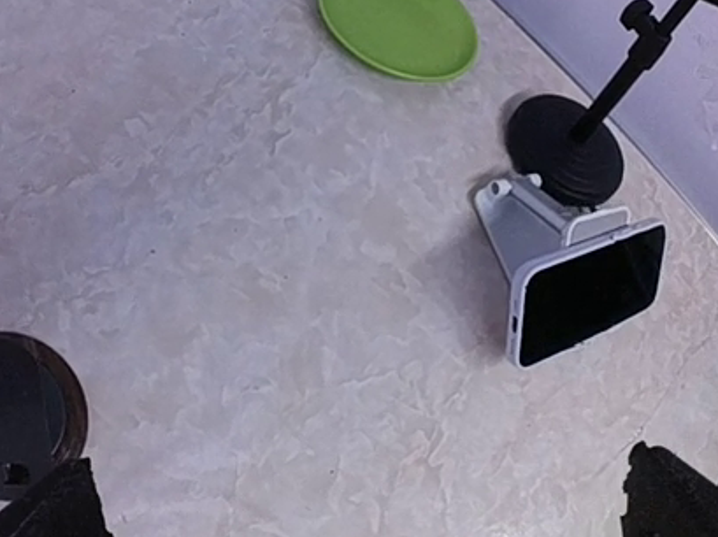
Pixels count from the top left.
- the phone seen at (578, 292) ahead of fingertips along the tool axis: 253mm
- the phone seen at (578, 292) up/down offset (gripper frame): 143mm down
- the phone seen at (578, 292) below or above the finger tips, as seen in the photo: above
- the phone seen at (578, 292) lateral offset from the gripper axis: 145mm to the right
